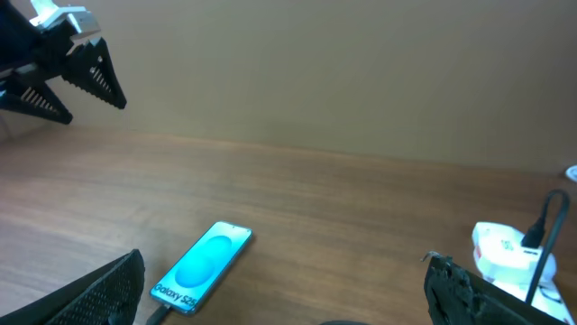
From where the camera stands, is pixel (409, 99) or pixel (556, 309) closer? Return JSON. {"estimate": "pixel (556, 309)"}
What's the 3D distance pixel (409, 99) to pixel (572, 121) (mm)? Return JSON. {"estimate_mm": 269}
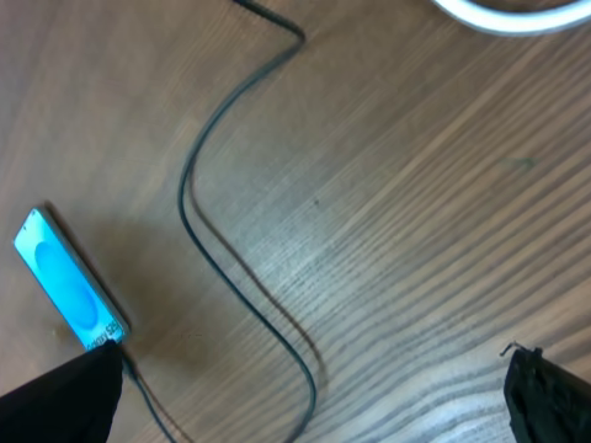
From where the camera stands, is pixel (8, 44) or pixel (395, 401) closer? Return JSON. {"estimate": "pixel (395, 401)"}
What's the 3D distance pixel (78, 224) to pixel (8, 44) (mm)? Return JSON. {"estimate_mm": 163}
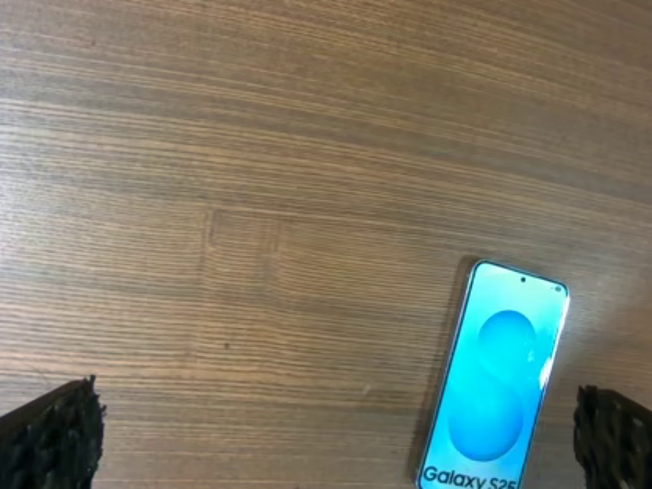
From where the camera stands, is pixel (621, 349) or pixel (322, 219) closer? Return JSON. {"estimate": "pixel (322, 219)"}
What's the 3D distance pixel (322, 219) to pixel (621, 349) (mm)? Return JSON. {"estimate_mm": 228}
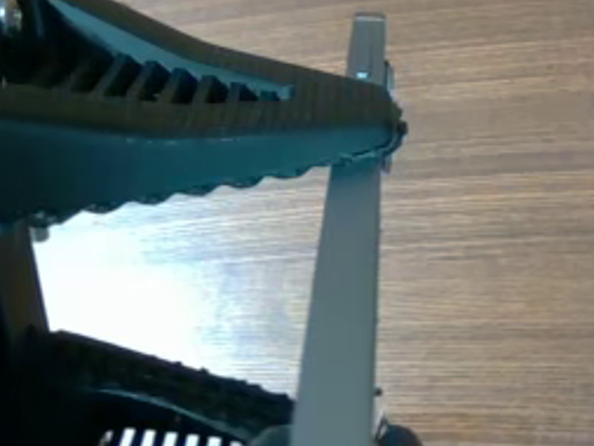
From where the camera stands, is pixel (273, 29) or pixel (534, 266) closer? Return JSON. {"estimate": "pixel (534, 266)"}
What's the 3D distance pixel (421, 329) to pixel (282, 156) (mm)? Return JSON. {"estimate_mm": 354}
